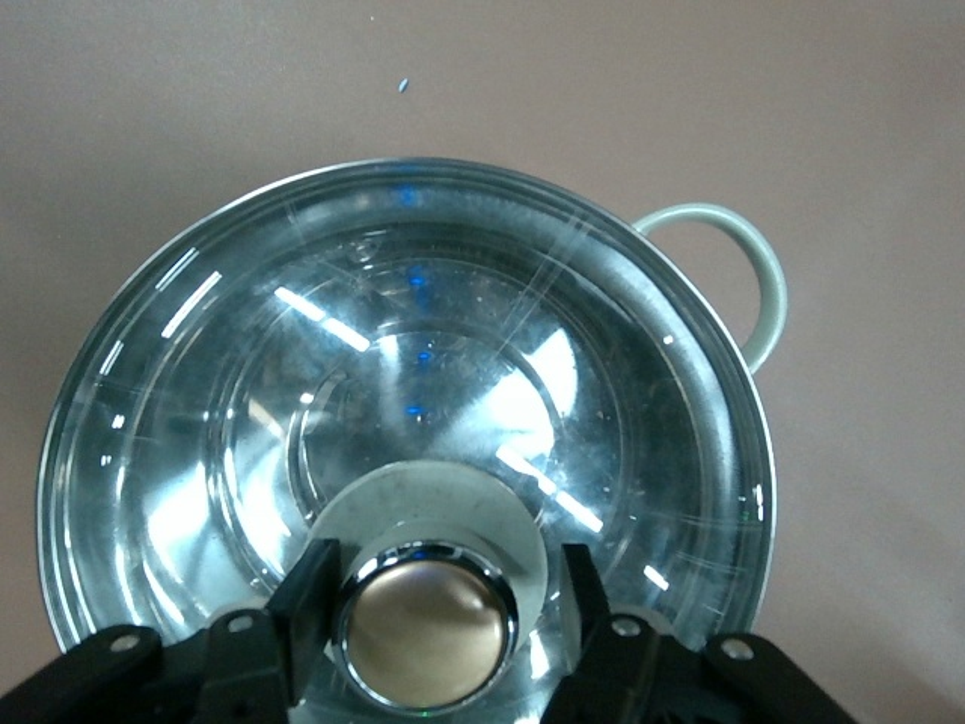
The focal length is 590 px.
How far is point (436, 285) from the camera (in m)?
0.24
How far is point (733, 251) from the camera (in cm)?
32.7
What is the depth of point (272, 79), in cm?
29.5
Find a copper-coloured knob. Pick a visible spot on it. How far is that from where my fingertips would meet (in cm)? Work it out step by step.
Where the fingertips would meet: at (450, 589), depth ≈ 16.4 cm
Copper-coloured knob: at (425, 622), depth ≈ 14.3 cm
Ahead = object depth - fingertip depth = 14.3 - 16.4 = -2.1 cm
Right of the fingertips ≈ -0.5 cm
Down from the fingertips ≈ 0.0 cm
Total distance = √(ahead² + right² + down²) = √((-2.1)² + (-0.5)² + 0.0²) = 2.2 cm
